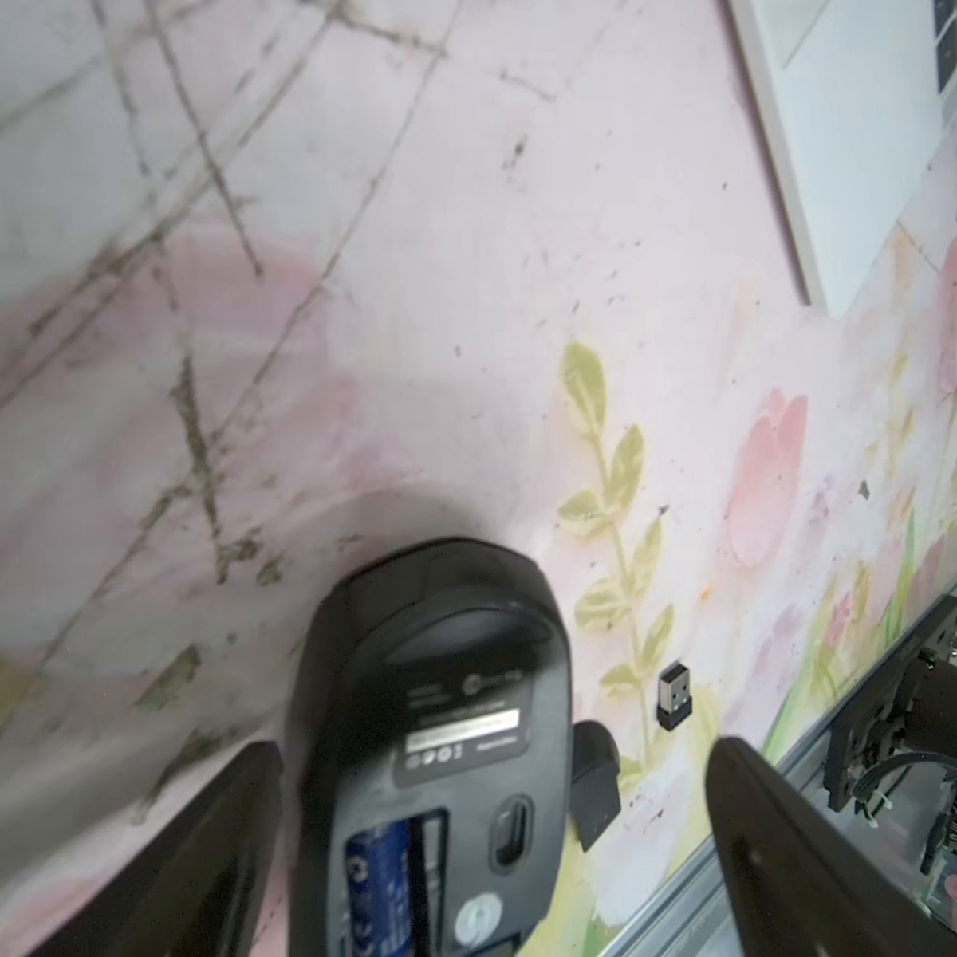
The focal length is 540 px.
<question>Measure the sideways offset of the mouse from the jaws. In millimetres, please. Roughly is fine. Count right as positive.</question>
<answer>-9</answer>
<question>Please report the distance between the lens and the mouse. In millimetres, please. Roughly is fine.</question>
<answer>96</answer>
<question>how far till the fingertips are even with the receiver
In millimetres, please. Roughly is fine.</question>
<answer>78</answer>
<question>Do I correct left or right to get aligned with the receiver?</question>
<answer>right</answer>
